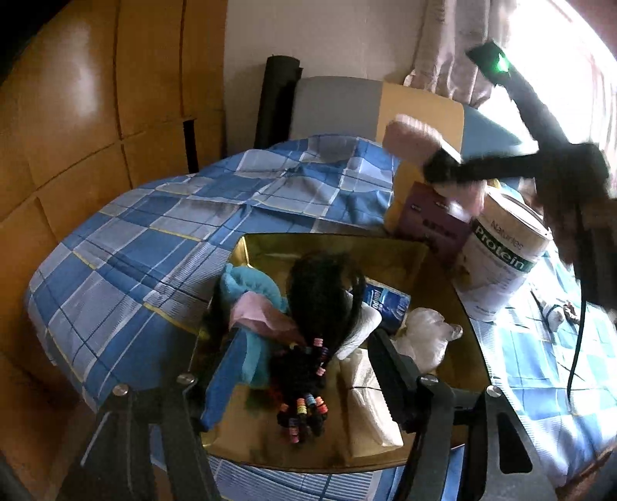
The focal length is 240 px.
Prompt: i need the depth for the blue packet seen at (386,305)
Use a full sentence.
Response: The depth at the blue packet seen at (386,305) is 25.1cm.

Prompt: Which sits closer to the camera, the teal cloth seen at (251,281) or the black hairpiece seen at (324,293), in this frame? Use a full sentence.
Response: When the teal cloth seen at (251,281) and the black hairpiece seen at (324,293) are compared by distance to the camera, the closer is the black hairpiece.

Prompt: Is it the pink cloth seen at (258,316) or the gold tray seen at (417,254) that's farther from the camera? Use a full sentence.
Response: As for the pink cloth seen at (258,316) and the gold tray seen at (417,254), the farther away is the gold tray.

Prompt: Which is farther from the spot the photo was taken from, the folded white towel seen at (366,393) or pixel (160,131)? Use a full sentence.
Response: Out of the folded white towel seen at (366,393) and pixel (160,131), the one further from the camera is pixel (160,131).

Prompt: Please verify whether the lens is less than 6cm from pixel (232,342). (Y/N)
Response: N

